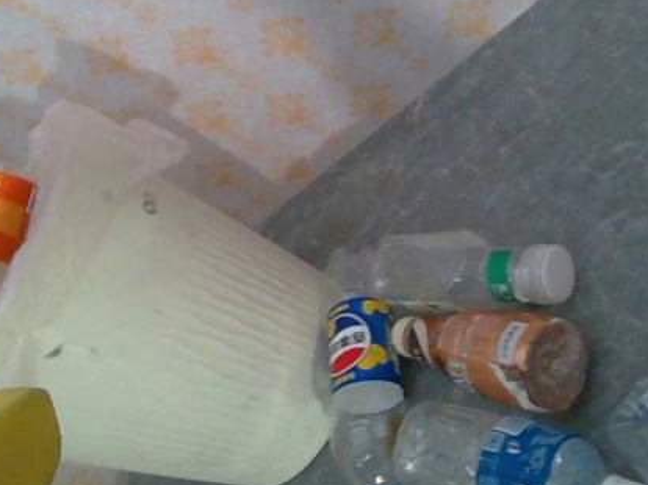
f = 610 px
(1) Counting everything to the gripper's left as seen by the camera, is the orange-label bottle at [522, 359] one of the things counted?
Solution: no
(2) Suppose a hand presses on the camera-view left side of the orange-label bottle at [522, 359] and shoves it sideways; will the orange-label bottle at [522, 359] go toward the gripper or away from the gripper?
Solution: away from the gripper
